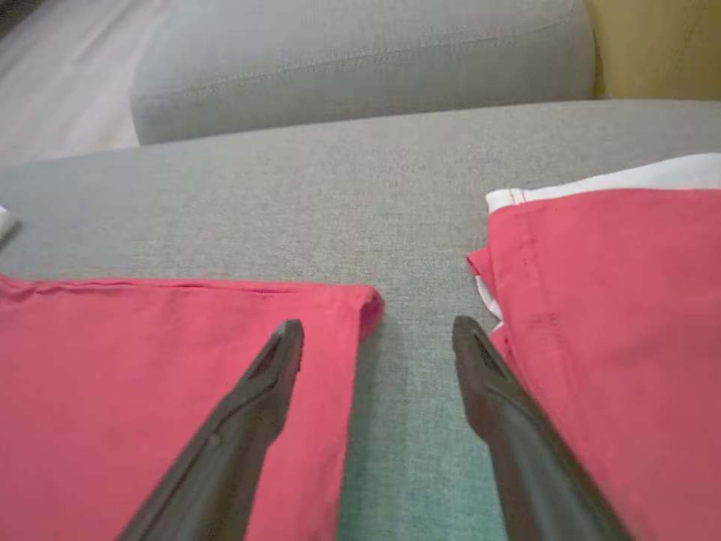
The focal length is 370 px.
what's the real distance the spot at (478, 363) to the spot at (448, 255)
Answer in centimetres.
10.2cm
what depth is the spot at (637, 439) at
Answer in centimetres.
9.1cm
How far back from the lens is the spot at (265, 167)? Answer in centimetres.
25.8cm
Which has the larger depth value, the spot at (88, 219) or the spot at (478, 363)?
the spot at (88, 219)
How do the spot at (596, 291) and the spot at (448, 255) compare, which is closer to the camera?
the spot at (596, 291)
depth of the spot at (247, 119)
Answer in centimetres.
43.4cm
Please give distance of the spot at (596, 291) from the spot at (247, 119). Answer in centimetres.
41.3cm
